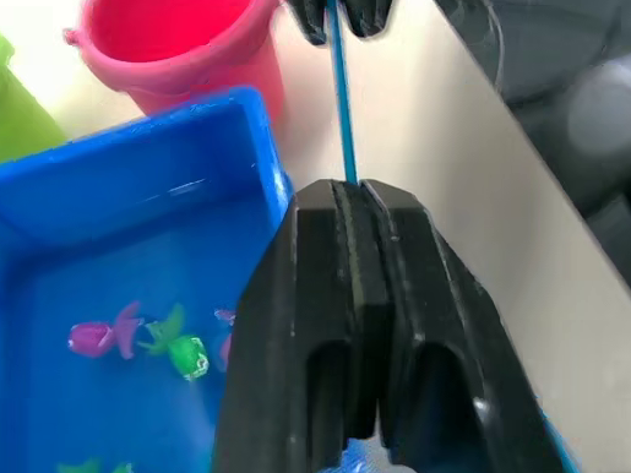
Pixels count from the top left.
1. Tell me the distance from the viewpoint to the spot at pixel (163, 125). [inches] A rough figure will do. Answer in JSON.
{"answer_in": 9}
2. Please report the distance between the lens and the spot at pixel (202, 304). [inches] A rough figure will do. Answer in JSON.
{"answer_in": 10}
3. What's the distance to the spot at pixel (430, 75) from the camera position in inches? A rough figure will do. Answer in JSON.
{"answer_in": 13}
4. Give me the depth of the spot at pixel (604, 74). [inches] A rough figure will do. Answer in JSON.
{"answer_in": 14}
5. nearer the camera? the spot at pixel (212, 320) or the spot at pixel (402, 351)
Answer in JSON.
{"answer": "spot at pixel (402, 351)"}
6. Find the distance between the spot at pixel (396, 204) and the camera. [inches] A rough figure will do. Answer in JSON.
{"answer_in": 3}
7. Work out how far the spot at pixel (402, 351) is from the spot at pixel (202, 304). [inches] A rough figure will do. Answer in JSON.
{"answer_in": 8}
